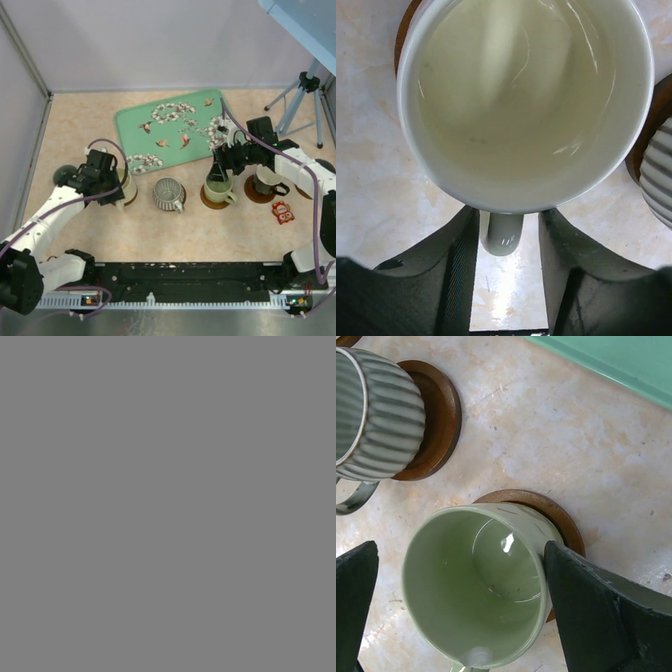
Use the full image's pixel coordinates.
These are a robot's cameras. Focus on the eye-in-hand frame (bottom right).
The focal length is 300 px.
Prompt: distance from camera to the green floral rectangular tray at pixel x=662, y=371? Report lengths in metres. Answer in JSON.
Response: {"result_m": 0.210}

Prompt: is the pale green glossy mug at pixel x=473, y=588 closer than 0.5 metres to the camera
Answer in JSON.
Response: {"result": true}

